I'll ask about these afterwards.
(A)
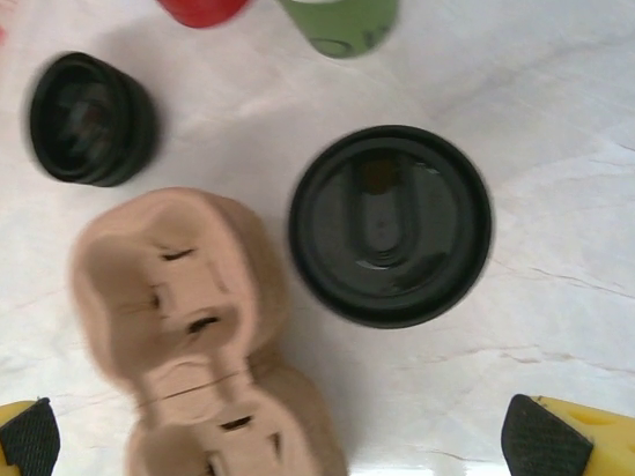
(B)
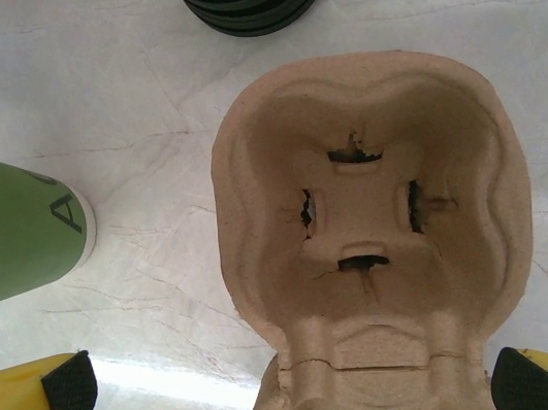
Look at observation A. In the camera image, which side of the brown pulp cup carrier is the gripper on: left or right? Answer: right
